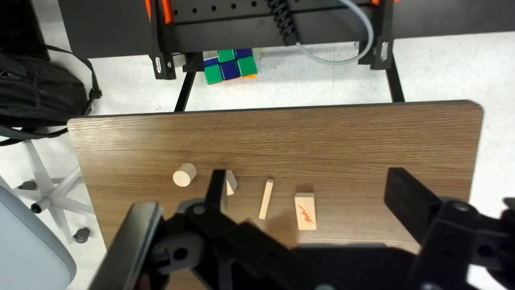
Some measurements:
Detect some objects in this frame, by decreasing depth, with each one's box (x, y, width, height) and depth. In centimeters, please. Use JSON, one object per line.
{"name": "black backpack", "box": [0, 51, 101, 95], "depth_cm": 108.6}
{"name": "gray office chair", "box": [0, 187, 76, 103], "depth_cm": 102.2}
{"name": "colorful cube puzzle", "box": [204, 49, 53, 36], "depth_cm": 94.4}
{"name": "wooden cylinder", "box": [173, 163, 24, 24], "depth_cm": 45.8}
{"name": "wooden block with red marking", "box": [295, 193, 22, 37], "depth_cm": 44.7}

